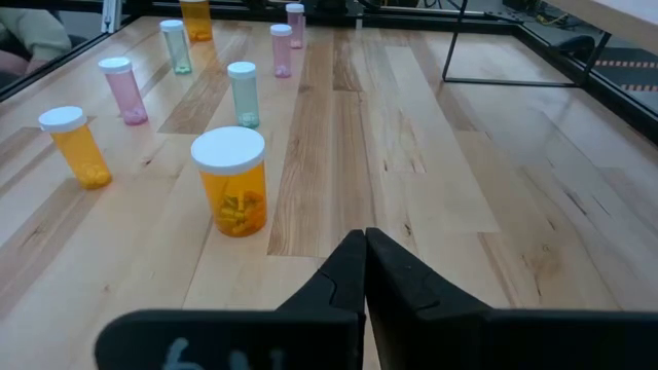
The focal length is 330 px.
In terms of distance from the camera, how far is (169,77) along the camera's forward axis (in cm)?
43.3

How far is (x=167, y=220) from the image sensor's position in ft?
0.808

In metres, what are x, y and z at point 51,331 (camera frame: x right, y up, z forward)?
(-0.155, -0.080, 0.181)

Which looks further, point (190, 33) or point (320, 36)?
point (320, 36)

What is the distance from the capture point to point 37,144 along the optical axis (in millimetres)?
308

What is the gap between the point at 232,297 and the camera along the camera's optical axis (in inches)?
7.97

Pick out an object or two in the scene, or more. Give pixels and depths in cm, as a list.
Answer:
- white cap [228,150]: 20.4 cm

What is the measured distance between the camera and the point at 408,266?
0.076 m

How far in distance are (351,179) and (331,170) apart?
2.1cm

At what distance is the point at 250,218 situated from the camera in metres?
0.229

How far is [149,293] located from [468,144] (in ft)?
1.029

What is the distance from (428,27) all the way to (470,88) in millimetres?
269

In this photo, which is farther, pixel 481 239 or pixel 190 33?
pixel 190 33

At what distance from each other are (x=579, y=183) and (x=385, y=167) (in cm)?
18.3

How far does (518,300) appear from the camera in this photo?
0.211m

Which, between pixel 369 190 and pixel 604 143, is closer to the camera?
pixel 369 190

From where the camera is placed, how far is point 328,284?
68 mm

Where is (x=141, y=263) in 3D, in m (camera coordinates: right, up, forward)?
(-0.126, -0.051, 0.217)
